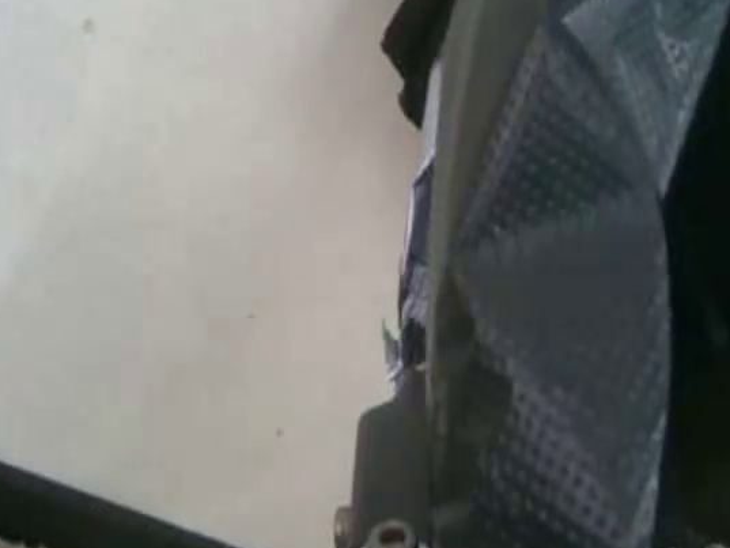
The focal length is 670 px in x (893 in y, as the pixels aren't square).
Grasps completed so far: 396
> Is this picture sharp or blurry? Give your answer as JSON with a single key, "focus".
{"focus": "blurry"}
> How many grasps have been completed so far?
396 grasps
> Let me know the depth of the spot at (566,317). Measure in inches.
3.8 inches.
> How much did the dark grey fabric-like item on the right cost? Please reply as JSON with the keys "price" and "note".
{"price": null, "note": "The photo doesn't show what it cost, so I can't tell."}
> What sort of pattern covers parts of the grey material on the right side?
Rows of small dots
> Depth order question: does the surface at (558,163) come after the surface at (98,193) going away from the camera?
No.
